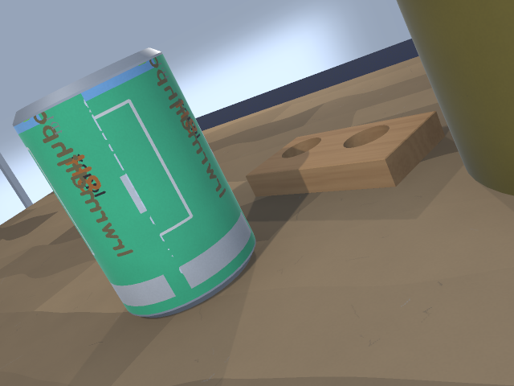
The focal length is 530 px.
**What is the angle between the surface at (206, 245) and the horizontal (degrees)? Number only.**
90

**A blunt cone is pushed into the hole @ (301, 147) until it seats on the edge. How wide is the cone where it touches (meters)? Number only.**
0.03

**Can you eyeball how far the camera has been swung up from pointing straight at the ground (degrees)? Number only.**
73

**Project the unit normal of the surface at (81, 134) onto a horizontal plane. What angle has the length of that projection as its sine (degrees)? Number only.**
90

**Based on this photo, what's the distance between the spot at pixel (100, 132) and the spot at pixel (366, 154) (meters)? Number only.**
0.13

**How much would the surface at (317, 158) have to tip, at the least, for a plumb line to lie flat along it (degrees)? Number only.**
90

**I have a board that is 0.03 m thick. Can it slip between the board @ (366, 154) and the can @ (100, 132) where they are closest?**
Yes.

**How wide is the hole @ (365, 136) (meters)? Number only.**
0.03

